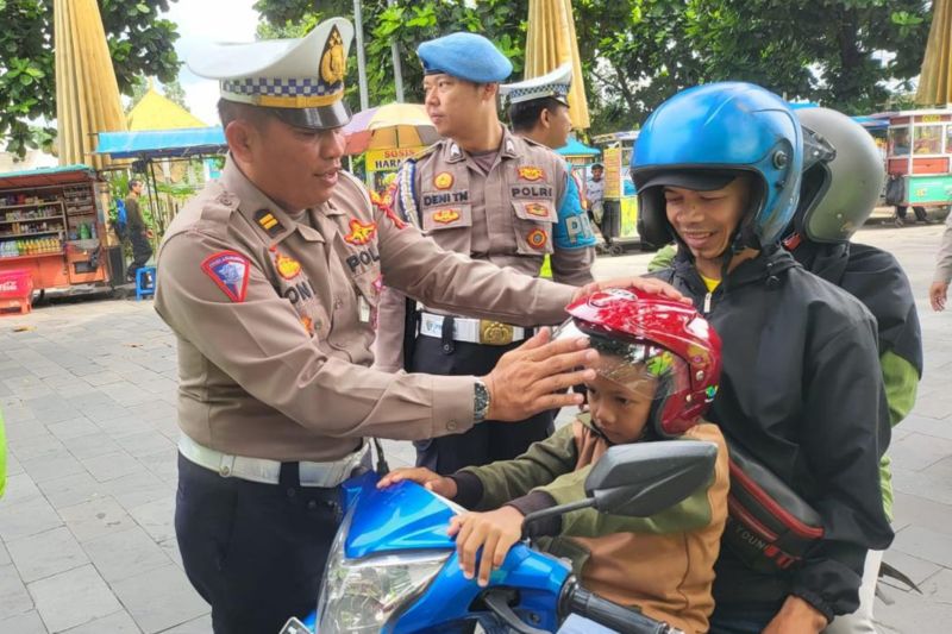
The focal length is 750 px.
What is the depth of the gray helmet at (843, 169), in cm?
192.5
